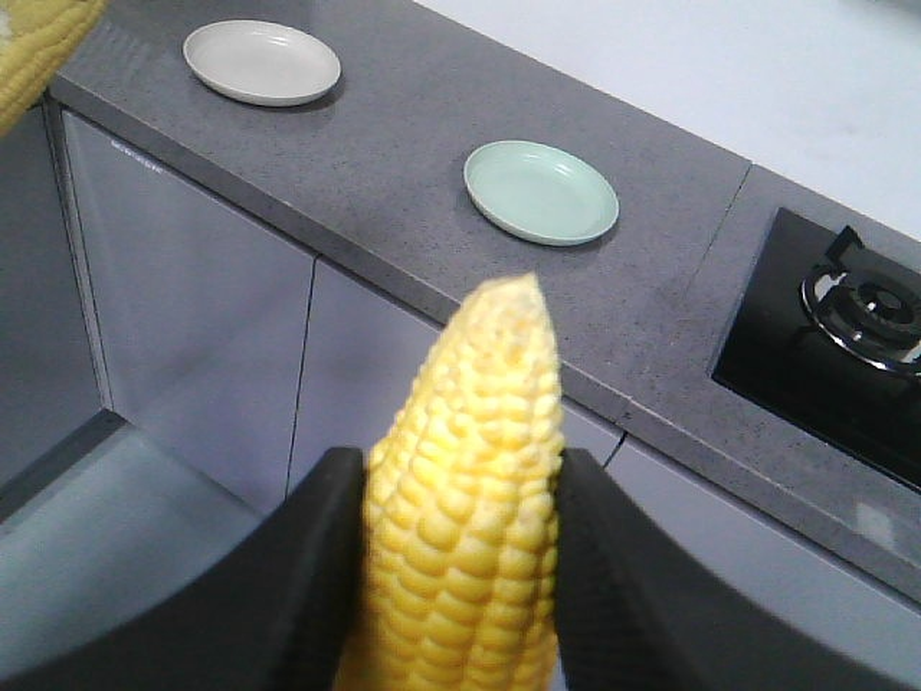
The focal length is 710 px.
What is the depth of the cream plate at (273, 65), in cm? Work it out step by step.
Physical size ~ 19.5 cm
Opposite edges: (183, 47), (338, 78)
Size in the image = sqrt((338 - 183)**2 + (78 - 47)**2) = 158 px
Distance from the camera = focal length * physical size / size in the image = 710 * 19.5 / 158 = 87.6 cm
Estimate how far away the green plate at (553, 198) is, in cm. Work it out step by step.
Physical size ~ 19.4 cm
Opposite edges: (465, 168), (615, 219)
Size in the image = sqrt((615 - 465)**2 + (219 - 168)**2) = 158 px
Distance from the camera = focal length * physical size / size in the image = 710 * 19.4 / 158 = 87.2 cm
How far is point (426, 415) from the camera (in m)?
0.12
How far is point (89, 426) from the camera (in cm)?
141.8
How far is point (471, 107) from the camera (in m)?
1.02
